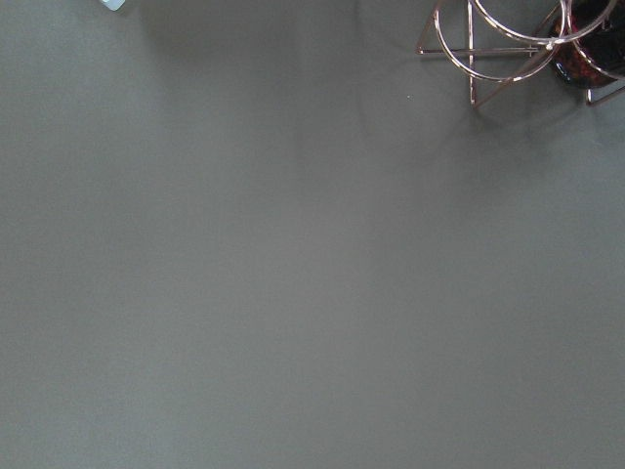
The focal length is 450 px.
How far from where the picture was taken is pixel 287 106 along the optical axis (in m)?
0.35

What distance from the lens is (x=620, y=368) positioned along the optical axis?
34.9 centimetres

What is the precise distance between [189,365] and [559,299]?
0.29 m

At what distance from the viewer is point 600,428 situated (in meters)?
0.35

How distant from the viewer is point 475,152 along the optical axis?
35.3 cm

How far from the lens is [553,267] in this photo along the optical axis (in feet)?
1.15

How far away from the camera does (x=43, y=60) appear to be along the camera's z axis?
35.9 cm

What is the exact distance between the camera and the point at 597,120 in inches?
13.93

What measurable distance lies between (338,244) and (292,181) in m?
0.06

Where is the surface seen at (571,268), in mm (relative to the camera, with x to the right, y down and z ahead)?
(200, 24, 351)

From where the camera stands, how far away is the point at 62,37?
1.177 feet

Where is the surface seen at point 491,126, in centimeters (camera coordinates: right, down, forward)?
(13.9, -8.6, 35.4)

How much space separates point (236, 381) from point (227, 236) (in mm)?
112

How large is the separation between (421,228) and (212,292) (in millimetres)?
170

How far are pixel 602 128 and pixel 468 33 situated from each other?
12.8 centimetres

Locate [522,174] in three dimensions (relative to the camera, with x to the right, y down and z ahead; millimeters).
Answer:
(163, -49, 353)

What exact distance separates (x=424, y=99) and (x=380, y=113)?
0.119 ft

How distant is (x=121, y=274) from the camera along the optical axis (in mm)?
354
